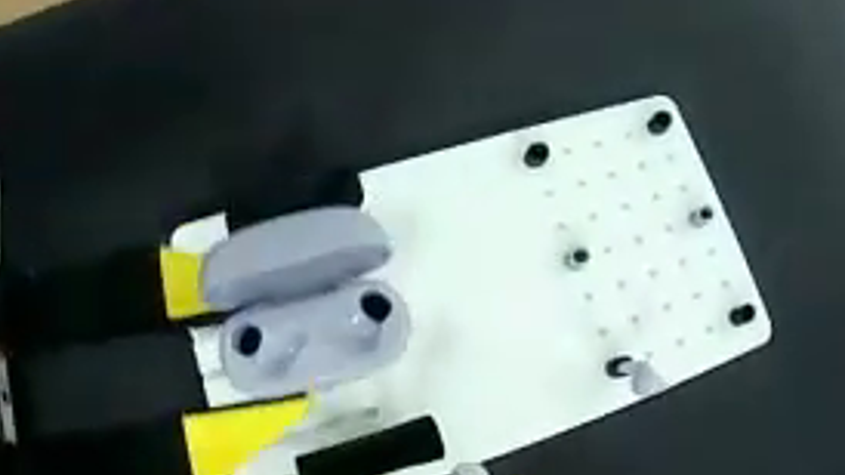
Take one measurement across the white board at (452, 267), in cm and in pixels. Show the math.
Physical size: about 16.0 cm
Edges: (414, 159), (518, 449)
Apparent size = sqrt((518 - 414)^2 + (449 - 159)^2) = 308 px
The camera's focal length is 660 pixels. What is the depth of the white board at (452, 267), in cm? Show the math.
Distance = focal length * physical size / apparent size = 660 * 16.0 / 308 = 34.3 cm
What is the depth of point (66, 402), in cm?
29.1
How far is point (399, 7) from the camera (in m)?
0.380
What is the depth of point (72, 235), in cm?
31.6
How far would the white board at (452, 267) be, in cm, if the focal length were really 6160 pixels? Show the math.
Distance = focal length * physical size / apparent size = 6160 * 16.0 / 308 = 320.0 cm
